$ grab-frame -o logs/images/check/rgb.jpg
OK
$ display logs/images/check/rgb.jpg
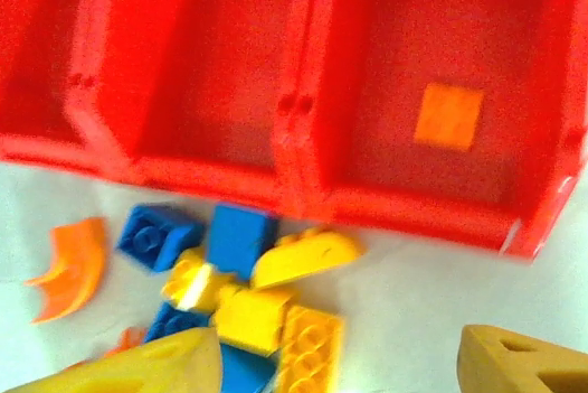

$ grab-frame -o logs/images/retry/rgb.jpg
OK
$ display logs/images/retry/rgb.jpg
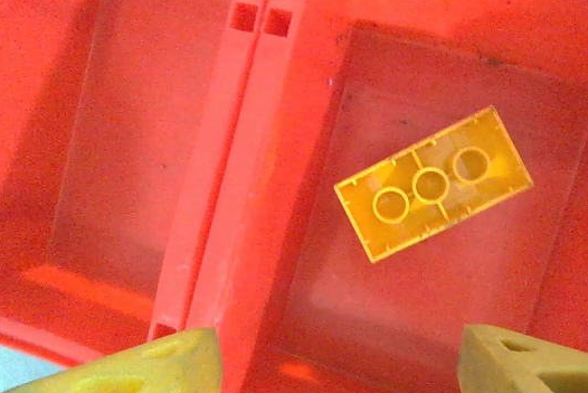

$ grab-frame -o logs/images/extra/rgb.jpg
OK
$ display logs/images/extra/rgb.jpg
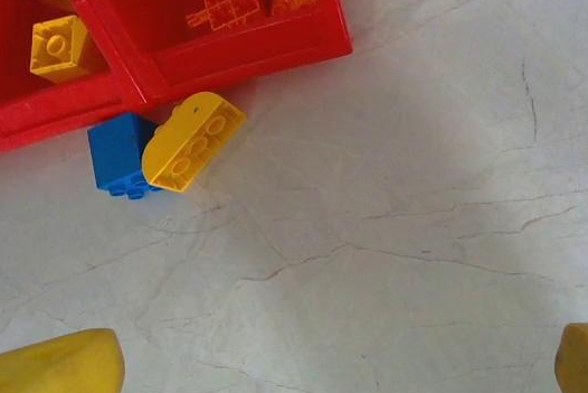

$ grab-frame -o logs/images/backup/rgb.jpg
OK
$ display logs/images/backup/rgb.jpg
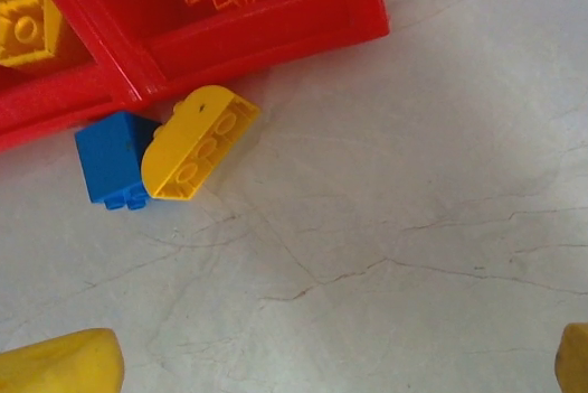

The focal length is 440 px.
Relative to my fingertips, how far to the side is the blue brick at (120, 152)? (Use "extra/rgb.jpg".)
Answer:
left by 125 millimeters
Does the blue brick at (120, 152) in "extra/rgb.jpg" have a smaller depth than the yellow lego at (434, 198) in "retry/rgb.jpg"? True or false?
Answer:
false
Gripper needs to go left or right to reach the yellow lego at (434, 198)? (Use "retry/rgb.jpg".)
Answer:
right
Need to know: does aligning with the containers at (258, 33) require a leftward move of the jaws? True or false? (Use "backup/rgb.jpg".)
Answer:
true
